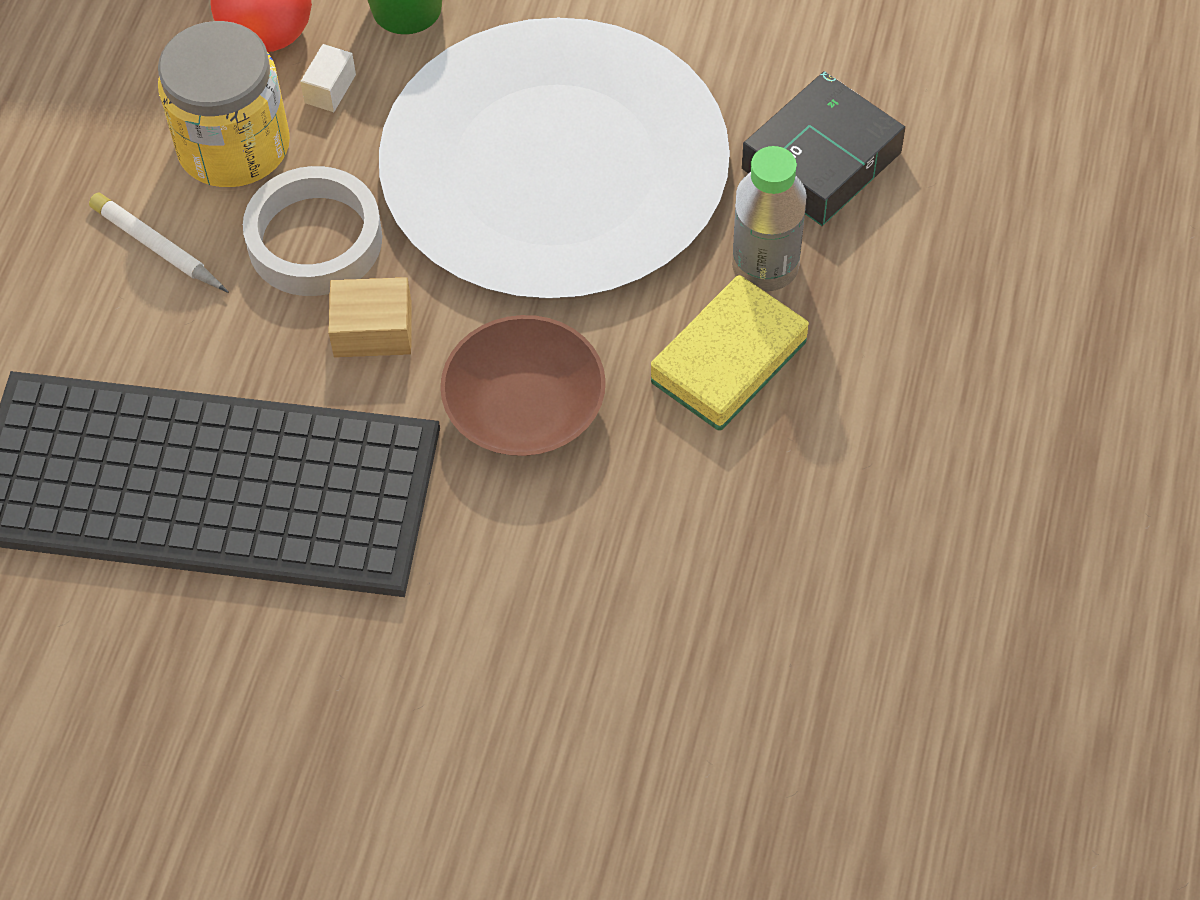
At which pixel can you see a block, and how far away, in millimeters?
(328, 78), 1665 millimeters

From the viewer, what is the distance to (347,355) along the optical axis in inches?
61.84

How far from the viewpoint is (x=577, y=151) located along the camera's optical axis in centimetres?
165.5

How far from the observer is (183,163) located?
164.2 centimetres

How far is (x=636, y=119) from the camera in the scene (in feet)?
5.478

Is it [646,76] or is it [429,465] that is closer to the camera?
[429,465]

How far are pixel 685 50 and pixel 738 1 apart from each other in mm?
63

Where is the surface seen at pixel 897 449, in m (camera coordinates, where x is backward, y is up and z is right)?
(-1.529, 0.000, 0.202)

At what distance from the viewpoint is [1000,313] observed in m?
1.583

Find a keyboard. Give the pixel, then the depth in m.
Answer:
[212, 483], 1.508 m

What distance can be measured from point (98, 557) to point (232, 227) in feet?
0.915

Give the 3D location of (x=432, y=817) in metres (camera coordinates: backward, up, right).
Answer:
(-1.401, -0.228, -0.104)

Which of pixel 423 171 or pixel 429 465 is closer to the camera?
pixel 429 465

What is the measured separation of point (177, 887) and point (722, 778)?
34.2 centimetres

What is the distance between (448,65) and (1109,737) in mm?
691

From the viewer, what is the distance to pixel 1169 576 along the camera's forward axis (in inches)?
58.14

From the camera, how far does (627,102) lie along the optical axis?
167.6cm

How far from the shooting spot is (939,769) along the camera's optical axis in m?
1.411
